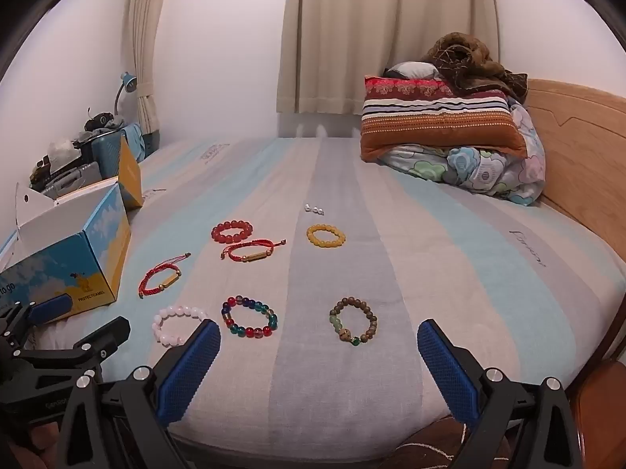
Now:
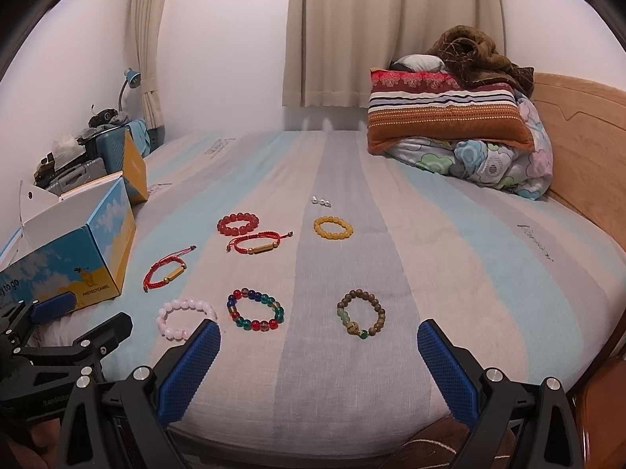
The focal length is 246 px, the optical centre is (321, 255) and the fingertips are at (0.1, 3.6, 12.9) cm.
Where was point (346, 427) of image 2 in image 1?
[340, 432]
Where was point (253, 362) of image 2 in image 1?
[248, 369]
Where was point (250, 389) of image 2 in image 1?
[246, 395]
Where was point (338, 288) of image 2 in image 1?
[331, 295]
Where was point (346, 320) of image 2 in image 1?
[338, 327]
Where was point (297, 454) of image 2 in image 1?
[292, 458]
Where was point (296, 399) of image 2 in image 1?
[291, 405]
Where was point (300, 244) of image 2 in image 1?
[293, 252]
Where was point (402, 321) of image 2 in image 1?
[395, 328]
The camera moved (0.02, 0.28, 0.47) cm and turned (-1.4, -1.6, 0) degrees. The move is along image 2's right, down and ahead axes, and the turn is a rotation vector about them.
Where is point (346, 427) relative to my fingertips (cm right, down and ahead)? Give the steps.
In image 1: (340, 432)
Lens distortion: too large to triangulate
Depth ≈ 17.2 cm
Right of the camera ≈ 2.1 cm
Down from the camera ≈ 14.9 cm
From the fingertips = (right, down, depth) − fingertips = (2.1, 14.9, 17.2) − (0.1, 3.6, 12.9) = (2.0, 11.3, 4.3) cm
If I closed now, would that point be between the fingertips? no
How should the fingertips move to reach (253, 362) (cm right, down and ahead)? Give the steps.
In image 1: (248, 369)
Lens distortion: too large to triangulate
Depth ≈ 21.2 cm
Right of the camera ≈ -6.5 cm
Down from the camera ≈ 10.3 cm
From the fingertips = (right, down, depth) − fingertips = (-6.5, 10.3, 21.2) − (0.1, 3.6, 12.9) = (-6.6, 6.7, 8.3) cm
If I closed now, would that point be between the fingertips? no
